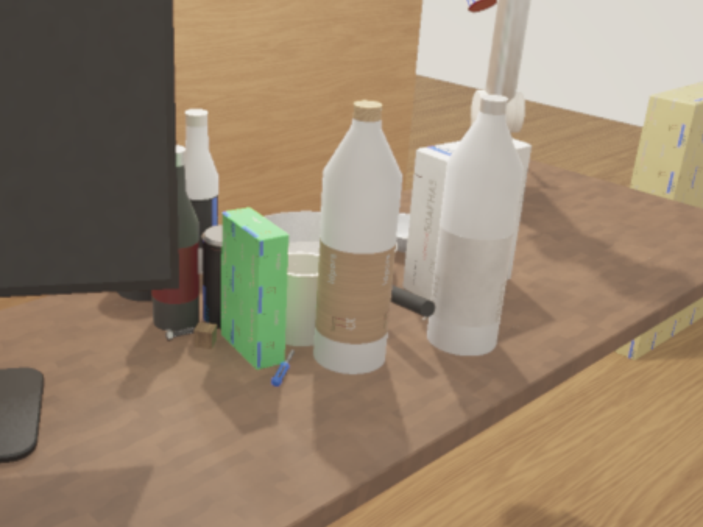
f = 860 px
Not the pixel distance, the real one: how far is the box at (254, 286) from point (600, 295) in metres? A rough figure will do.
0.55 m
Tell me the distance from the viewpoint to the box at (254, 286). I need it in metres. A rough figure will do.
0.97 m
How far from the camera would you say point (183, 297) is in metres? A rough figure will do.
1.07 m
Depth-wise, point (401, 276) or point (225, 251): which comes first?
Point (225, 251)
